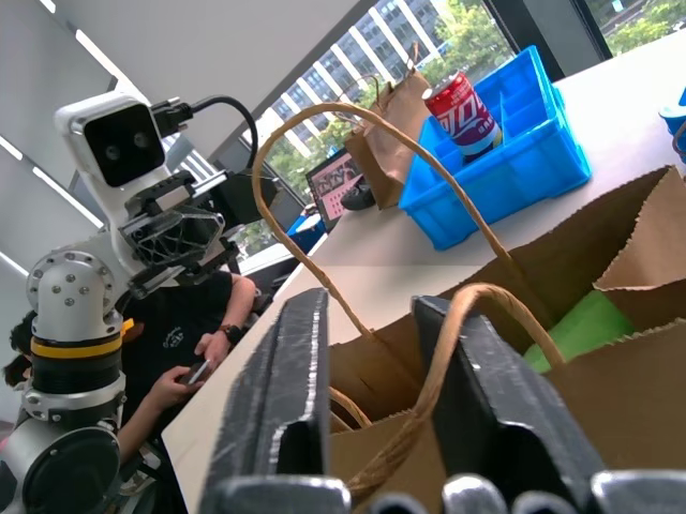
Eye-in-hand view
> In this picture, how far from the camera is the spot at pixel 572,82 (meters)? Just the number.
0.587
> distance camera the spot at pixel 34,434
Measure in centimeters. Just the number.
29.1
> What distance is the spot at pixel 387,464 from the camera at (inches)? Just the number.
2.9
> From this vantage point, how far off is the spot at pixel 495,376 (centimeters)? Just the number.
6.7
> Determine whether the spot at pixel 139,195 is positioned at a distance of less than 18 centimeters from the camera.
no
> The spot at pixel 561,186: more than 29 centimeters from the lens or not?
yes
